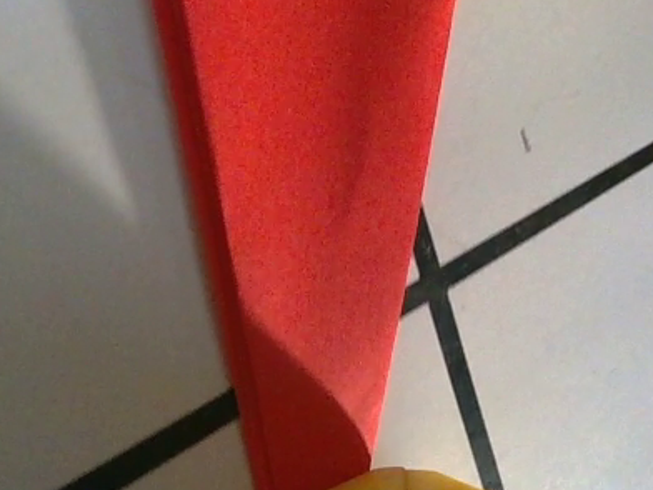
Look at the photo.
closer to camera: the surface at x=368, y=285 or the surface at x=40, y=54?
the surface at x=40, y=54
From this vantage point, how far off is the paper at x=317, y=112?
roughly 3.2 inches
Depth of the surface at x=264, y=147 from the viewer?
roughly 3.1 inches
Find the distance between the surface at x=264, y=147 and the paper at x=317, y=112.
roughly 0.3 inches
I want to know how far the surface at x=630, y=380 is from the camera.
roughly 4.8 inches
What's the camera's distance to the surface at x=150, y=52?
roughly 2.8 inches
